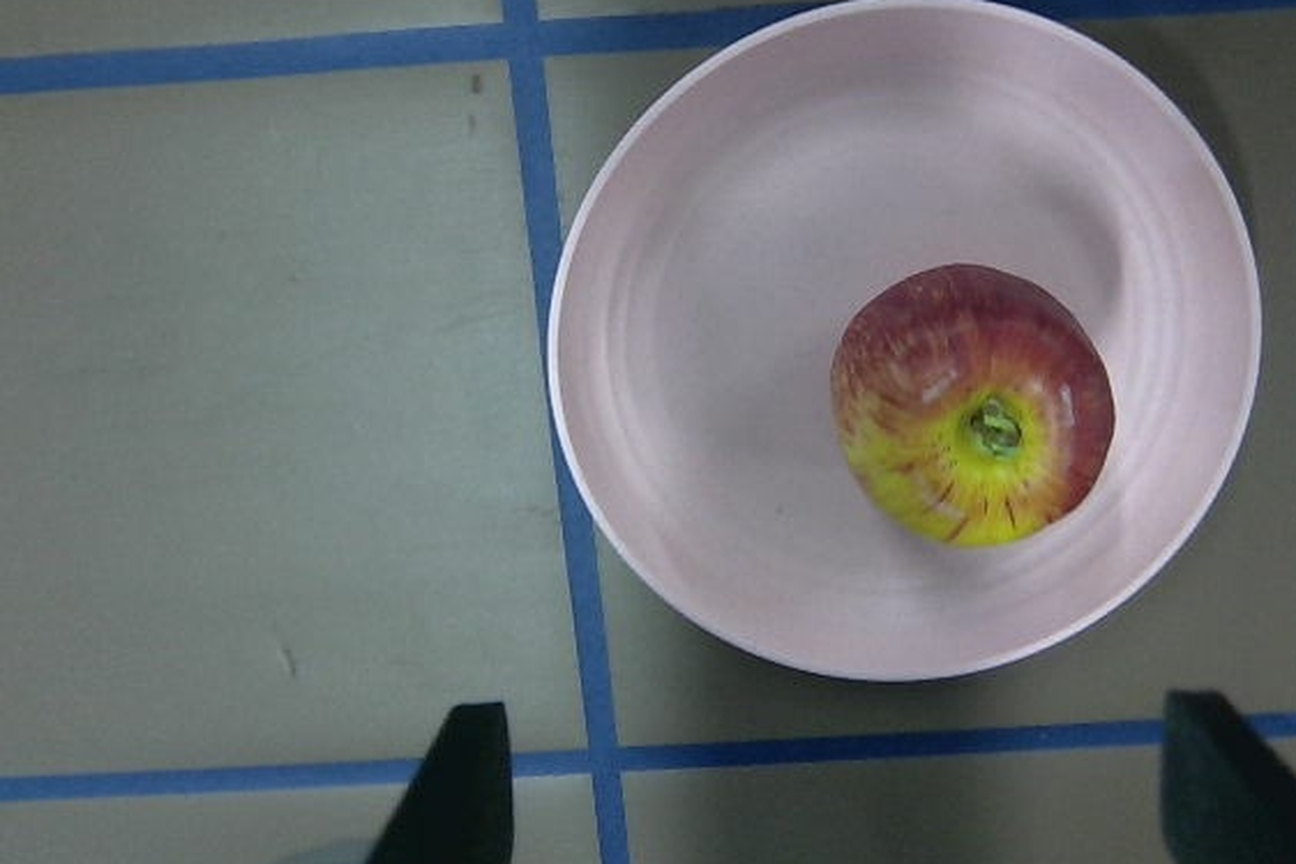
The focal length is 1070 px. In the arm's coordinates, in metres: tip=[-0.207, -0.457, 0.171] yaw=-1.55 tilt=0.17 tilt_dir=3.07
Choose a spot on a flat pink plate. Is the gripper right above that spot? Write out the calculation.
Flat pink plate: pixel (692, 316)
Going straight down, the gripper lands at: (793, 379)
Gap right in the picture ≈ -0.030 m
Gap up in the picture ≈ 0.021 m
Picture right, in the arm's axes = (cos(yaw), sin(yaw)) = (cos(-1.55), sin(-1.55)) = (0.021, -1.000)
Picture up, in the arm's axes = (-sin(yaw), cos(yaw)) = (1.000, 0.021)
Move = gap right × picture right + gap up × picture up = -0.030 × (0.021, -1.000) + 0.021 × (1.000, 0.021) = (0.020, 0.030) m
Goal = tip + move = (-0.207, -0.457) + (0.020, 0.030) = (-0.187, -0.427) m
Distance to move = √(0.020² + 0.030²) = 0.036 m
Lined up (within 0.02 m)? 0.036 ≥ 0.02, so no
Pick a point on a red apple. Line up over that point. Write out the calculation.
Red apple: pixel (976, 406)
Going straight down, the gripper lands at: (793, 379)
Gap right in the picture ≈ 0.042 m
Gap up in the picture ≈ 0.014 m, ignoring height (the point only appears below the landing spot because of the viewpoint)
Picture right, in the arm's axes = (cos(yaw), sin(yaw)) = (cos(-1.55), sin(-1.55)) = (0.021, -1.000)
Picture up, in the arm's axes = (-sin(yaw), cos(yaw)) = (1.000, 0.021)
Move = gap right × picture right + gap up × picture up = 0.042 × (0.021, -1.000) + 0.014 × (1.000, 0.021) = (0.015, -0.042) m
Goal = tip + move = (-0.207, -0.457) + (0.015, -0.042) = (-0.192, -0.499) m
Distance to move = √(0.015² + (-0.042)²) = 0.045 m
Lined up to begin with (within 0.02 m)? 0.045 ≥ 0.02, so no
